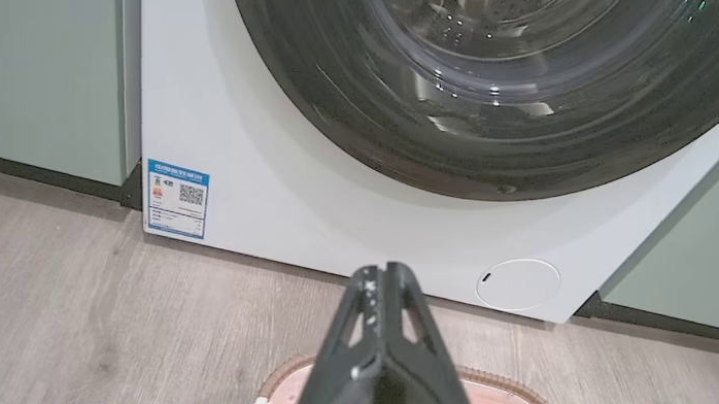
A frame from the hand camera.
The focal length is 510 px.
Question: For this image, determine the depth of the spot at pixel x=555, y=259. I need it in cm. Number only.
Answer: 62.9

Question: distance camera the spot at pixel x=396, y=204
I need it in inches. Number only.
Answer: 22.9

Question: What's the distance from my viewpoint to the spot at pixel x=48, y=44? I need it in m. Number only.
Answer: 0.495

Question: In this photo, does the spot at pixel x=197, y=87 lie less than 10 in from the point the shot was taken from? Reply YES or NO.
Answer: NO.

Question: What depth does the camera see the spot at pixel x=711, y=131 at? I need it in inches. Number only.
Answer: 19.6

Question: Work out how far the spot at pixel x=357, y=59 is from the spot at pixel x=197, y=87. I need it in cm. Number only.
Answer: 16.1

